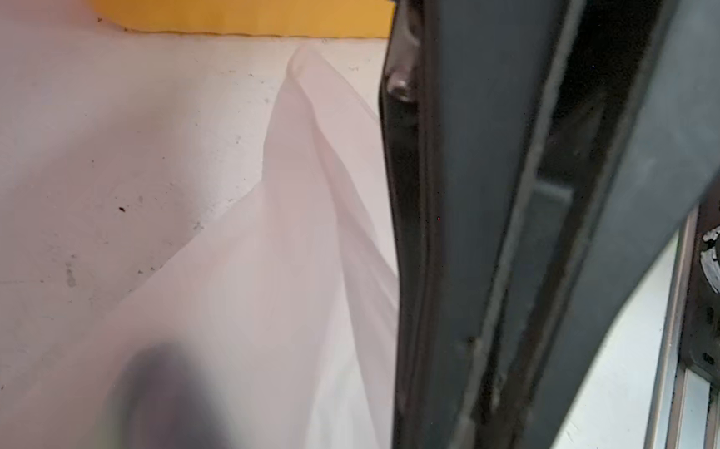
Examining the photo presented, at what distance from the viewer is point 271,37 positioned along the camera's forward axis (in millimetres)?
418

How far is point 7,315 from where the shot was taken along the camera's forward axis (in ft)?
0.986

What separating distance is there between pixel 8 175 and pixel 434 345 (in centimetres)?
32.4

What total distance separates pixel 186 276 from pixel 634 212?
0.292 metres

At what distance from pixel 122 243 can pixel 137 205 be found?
0.92 inches

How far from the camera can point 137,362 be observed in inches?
12.06

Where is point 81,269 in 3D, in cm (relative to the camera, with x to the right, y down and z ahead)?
(-14.6, 2.2, 31.8)

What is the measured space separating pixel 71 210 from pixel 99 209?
0.014 meters

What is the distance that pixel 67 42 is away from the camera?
37.4cm

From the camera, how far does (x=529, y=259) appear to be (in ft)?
0.262

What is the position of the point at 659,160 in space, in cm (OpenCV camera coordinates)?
(4.1, -0.8, 7.1)

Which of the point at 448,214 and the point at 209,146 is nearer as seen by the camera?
the point at 448,214

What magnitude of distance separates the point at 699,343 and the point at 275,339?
30.8 cm

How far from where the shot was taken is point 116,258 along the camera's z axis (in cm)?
32.5

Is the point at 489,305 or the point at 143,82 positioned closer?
the point at 489,305

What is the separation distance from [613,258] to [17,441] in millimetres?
295

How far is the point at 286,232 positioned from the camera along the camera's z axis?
357mm

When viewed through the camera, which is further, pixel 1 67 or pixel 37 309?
pixel 1 67

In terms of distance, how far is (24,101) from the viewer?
0.350 metres

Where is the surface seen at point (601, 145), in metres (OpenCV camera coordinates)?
(0.034, -0.010, 0.073)

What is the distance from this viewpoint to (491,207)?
0.248 ft

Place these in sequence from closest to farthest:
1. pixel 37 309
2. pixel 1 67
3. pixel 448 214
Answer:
pixel 448 214, pixel 37 309, pixel 1 67

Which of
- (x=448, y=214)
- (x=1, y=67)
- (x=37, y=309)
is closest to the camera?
(x=448, y=214)
